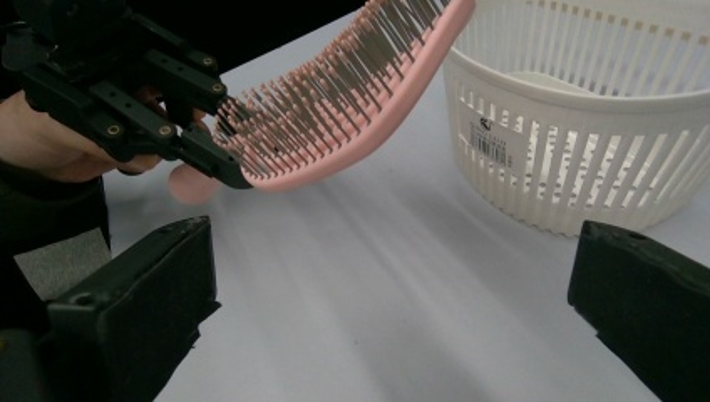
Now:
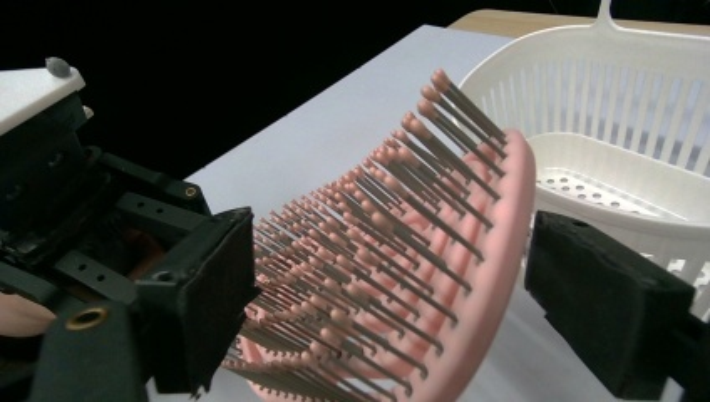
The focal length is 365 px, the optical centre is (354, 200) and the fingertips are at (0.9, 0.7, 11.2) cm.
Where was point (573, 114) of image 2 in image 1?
[541, 61]
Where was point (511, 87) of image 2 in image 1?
[493, 25]
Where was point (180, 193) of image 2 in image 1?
[199, 60]
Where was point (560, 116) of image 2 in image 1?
[530, 61]
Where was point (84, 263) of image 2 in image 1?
[114, 92]
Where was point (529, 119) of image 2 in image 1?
[505, 58]
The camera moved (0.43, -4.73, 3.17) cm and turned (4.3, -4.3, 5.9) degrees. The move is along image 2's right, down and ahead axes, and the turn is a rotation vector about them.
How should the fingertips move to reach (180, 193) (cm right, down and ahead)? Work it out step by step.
Same point in image 1: (199, 60)
Lens distortion: small
Without the rotation = (199, 60) rotated by (-4.3, 4.3, -5.9) degrees = (222, 108)
Shift in y = 108 - 193 = -85 px
Pixels from centre = 108 - 200 = -92 px
Depth = (focal length * move down - pixels from centre * move ahead) / shift = (365 * (-4.73) - (-92) * 3.17) / (-85) = (-1726.45 - (-291.64)) / (-85) = -1434.81 / (-85) = 16.9 cm
Right of the camera = (x - centre x) * depth / focal length = (180 - 354) * 16.9 / 365 = -8.1 cm
Down from the camera = (y - centre y) * depth / focal length = (193 - 200) * 16.9 / 365 = -0.3 cm
From the fingertips = (right, down, depth) - fingertips = (-8.1, -0.3, 16.9) - (0.9, 0.7, 11.2) = (-9.0, -1.0, 5.7) cm
Between the fingers? no
